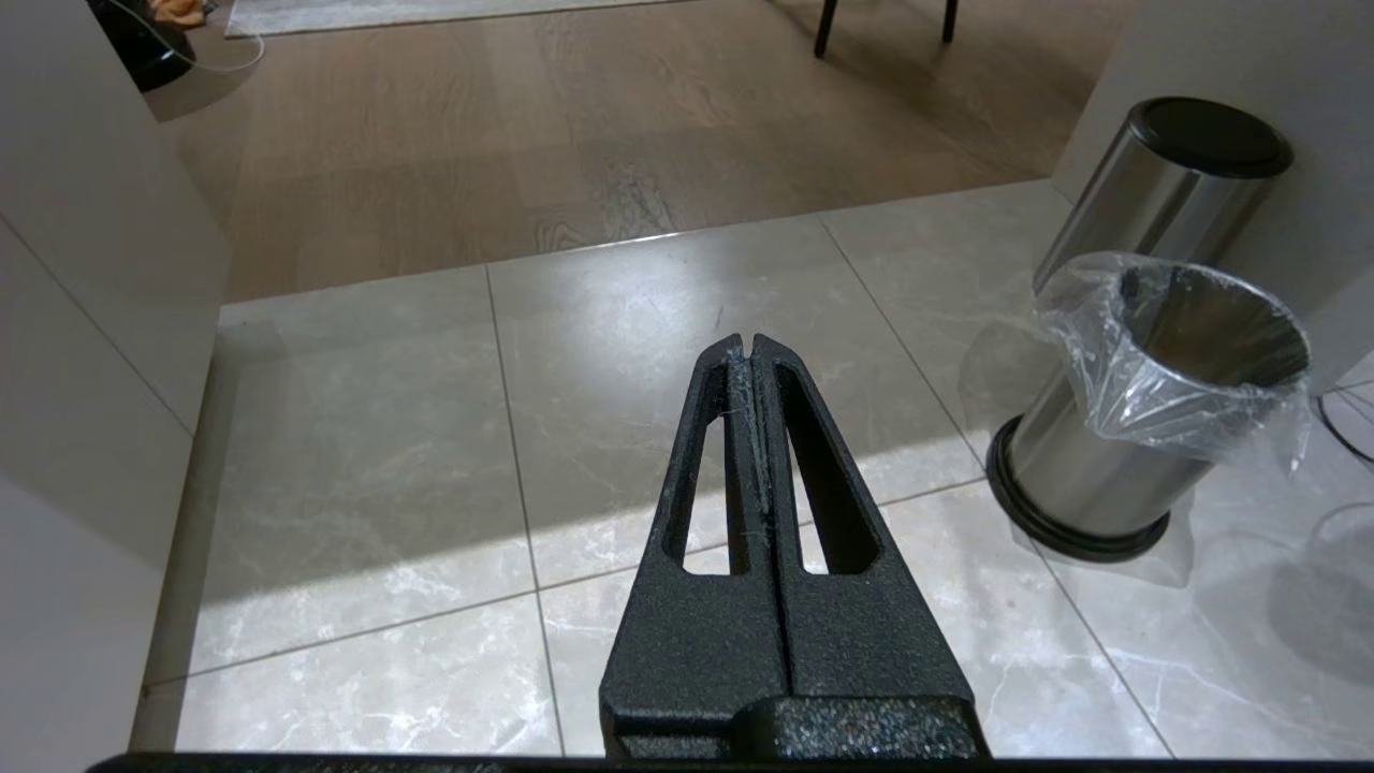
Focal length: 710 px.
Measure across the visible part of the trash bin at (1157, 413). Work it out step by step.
Actual size: about 35.9 cm
Endpoints: (1110, 561), (1205, 266)
Size in pixels = sqrt((1205 - 1110)^2 + (561 - 266)^2) = 310 px
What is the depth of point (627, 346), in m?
1.081
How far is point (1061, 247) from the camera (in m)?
1.123
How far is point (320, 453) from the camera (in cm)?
93.2
